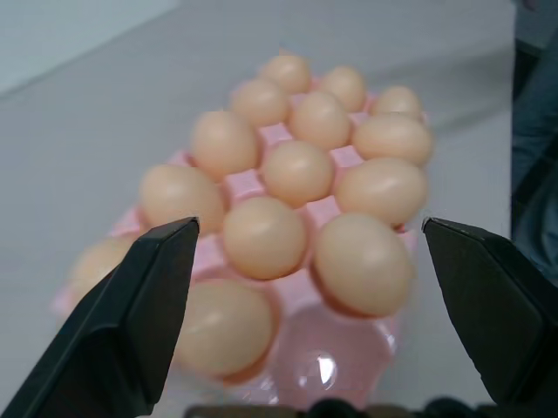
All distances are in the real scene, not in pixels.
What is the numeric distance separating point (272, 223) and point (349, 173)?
0.05 metres

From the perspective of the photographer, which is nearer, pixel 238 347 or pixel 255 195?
pixel 238 347

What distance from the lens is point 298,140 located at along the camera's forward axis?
196 mm

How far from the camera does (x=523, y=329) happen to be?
0.206ft

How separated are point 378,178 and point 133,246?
0.13 metres

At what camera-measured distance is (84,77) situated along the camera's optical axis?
0.968ft

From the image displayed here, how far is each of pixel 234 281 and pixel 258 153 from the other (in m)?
0.09

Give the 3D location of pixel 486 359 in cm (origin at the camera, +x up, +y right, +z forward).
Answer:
(-3.2, 4.5, 7.3)

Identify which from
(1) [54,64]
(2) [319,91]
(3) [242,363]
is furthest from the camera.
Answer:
(1) [54,64]

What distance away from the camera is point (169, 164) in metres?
0.18

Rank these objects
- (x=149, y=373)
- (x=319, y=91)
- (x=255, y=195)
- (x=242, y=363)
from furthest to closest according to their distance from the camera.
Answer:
(x=319, y=91), (x=255, y=195), (x=242, y=363), (x=149, y=373)

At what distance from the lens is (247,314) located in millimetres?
133

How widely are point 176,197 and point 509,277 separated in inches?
5.33

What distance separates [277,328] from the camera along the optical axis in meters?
0.14

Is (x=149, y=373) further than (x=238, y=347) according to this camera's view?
No

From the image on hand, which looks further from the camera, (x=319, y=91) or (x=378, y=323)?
(x=319, y=91)

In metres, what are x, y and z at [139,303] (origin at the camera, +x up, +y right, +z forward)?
(-0.017, -0.026, 0.063)

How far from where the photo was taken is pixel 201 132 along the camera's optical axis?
0.625 ft

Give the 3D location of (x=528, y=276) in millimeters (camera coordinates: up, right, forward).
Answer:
(-13, 49, 66)

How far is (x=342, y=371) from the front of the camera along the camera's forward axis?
143mm

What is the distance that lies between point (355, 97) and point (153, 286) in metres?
0.22

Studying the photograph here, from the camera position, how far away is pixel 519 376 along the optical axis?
6.4 centimetres
